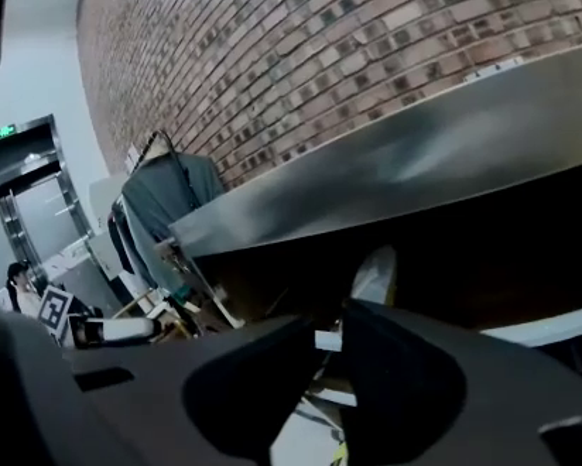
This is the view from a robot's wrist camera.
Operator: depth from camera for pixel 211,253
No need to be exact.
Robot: It's roughly 37 centimetres from the lens.
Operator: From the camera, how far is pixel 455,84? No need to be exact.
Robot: Depth: 36 centimetres.
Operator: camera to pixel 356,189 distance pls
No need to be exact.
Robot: Close to 16 centimetres.
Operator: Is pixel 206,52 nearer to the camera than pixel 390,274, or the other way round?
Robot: Looks like pixel 390,274.
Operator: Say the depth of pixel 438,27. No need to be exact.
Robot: Looks like 30 centimetres.
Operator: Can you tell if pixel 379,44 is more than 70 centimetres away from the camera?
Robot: no
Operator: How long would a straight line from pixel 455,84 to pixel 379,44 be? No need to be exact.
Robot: I get 24 centimetres.
